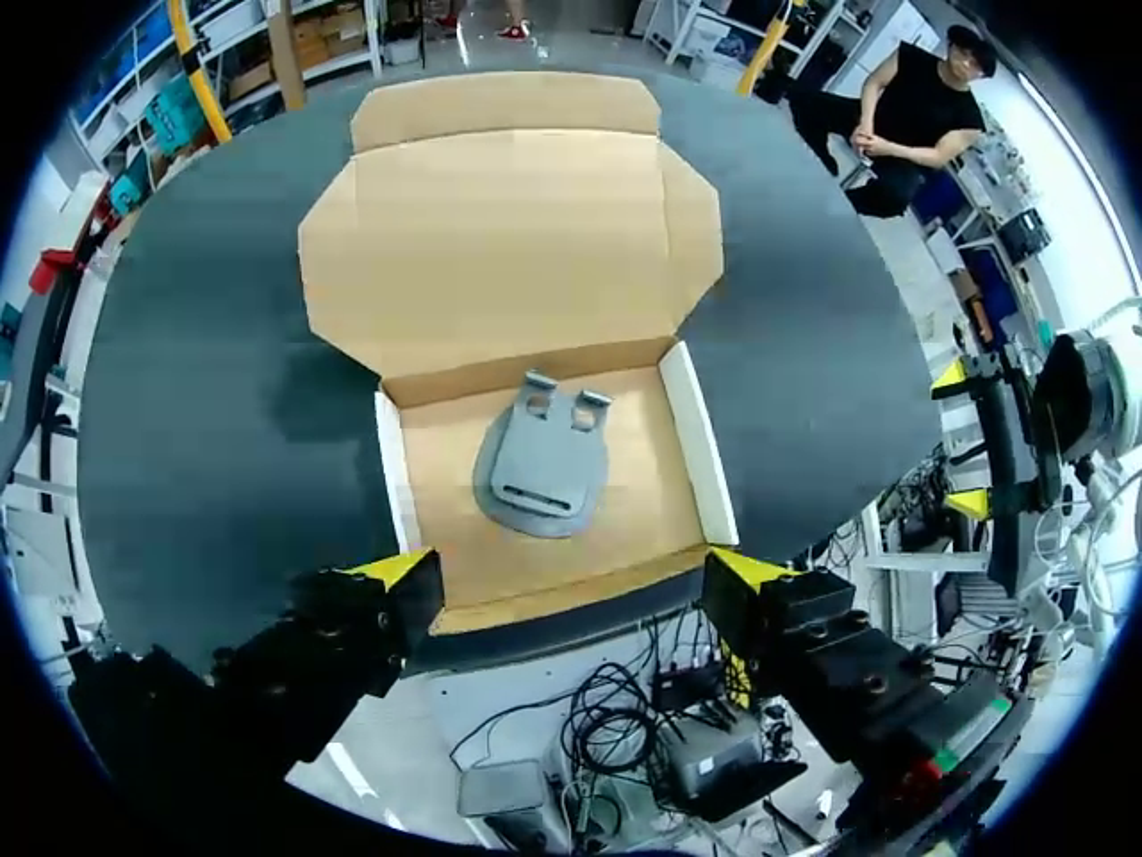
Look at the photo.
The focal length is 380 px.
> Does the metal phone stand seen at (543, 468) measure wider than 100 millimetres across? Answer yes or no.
No
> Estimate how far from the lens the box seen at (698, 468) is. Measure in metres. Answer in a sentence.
The z-distance from the camera to the box seen at (698, 468) is 0.242 metres.
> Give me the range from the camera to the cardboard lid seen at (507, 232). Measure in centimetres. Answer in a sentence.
The z-distance from the camera to the cardboard lid seen at (507, 232) is 19.3 centimetres.
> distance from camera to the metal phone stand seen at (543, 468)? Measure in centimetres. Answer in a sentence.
From the lens, the metal phone stand seen at (543, 468) is about 22.2 centimetres away.
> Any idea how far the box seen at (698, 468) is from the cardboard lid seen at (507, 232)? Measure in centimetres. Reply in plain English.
Straight-line distance, the box seen at (698, 468) to the cardboard lid seen at (507, 232): 19.0 centimetres.
